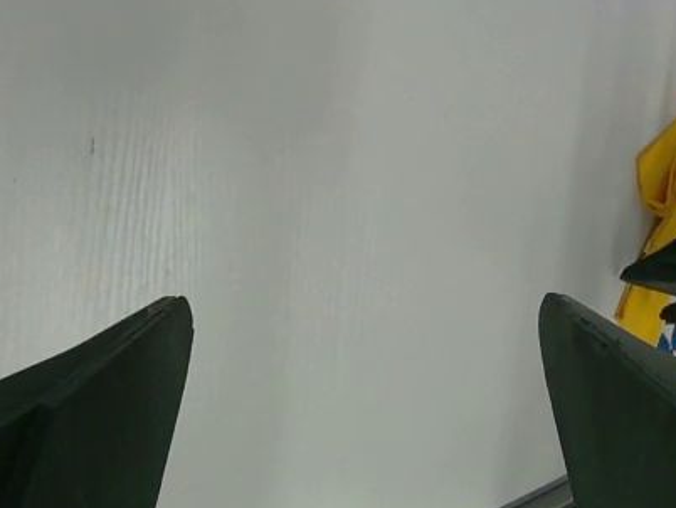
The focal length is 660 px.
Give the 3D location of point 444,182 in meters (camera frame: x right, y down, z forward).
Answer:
(0.068, -0.046, 0.415)

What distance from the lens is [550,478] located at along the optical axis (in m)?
0.576

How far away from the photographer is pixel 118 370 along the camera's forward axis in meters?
0.108

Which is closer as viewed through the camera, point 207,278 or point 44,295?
point 44,295

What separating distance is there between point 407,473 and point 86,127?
0.307 meters

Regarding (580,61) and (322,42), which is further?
(580,61)

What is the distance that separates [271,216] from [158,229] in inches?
2.40

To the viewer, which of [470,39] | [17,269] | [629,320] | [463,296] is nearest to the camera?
[17,269]

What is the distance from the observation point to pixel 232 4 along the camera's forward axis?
0.987ft

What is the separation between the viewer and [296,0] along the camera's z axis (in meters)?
0.321

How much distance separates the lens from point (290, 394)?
0.368 meters

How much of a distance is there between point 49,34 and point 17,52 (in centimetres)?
1.4

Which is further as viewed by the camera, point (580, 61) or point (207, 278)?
point (580, 61)

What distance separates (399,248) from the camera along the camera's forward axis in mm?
400

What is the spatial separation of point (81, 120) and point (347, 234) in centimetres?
15.7

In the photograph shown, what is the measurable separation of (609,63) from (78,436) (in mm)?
520

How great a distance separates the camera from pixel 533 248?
0.491 meters

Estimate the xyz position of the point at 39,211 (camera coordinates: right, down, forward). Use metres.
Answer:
(-0.120, -0.017, 0.266)

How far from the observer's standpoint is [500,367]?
1.615 feet

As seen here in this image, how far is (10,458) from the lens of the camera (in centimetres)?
7.7

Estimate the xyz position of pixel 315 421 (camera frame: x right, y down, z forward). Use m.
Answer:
(-0.013, 0.096, 0.384)

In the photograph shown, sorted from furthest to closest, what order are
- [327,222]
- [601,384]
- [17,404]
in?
[327,222]
[601,384]
[17,404]

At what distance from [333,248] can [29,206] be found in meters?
0.160
